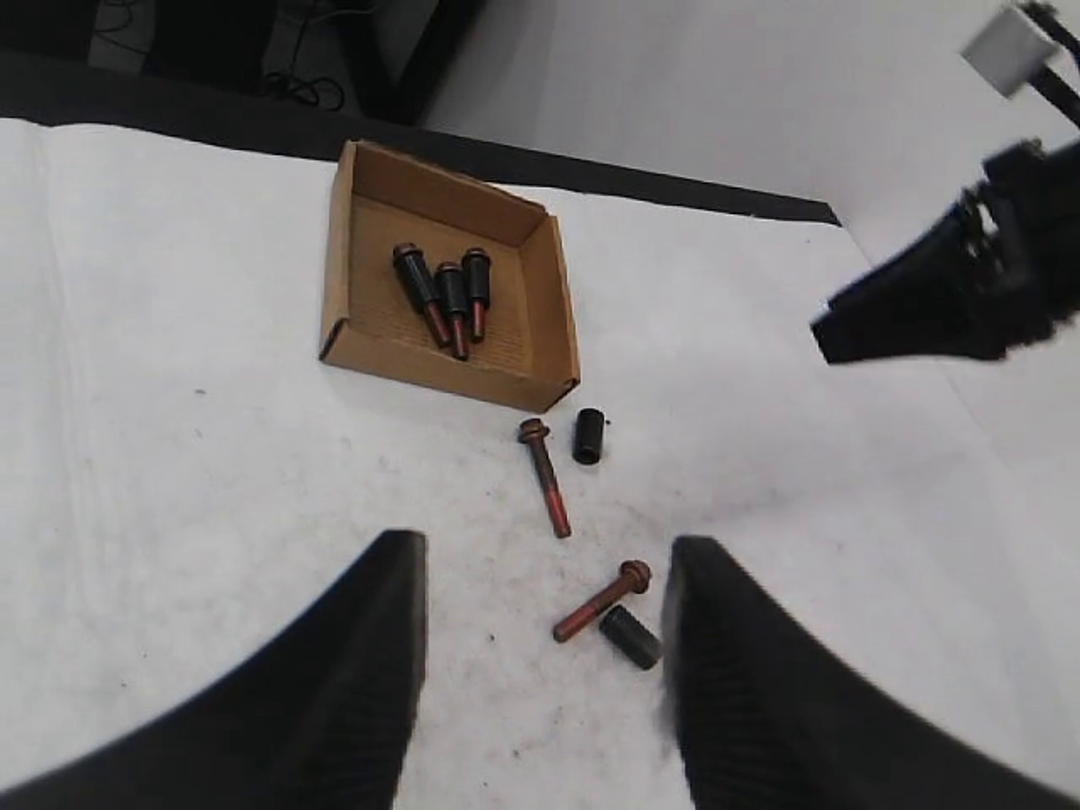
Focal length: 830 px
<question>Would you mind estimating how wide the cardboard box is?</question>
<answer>15.9 cm</answer>
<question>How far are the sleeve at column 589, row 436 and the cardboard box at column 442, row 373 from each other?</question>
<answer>10.3 cm</answer>
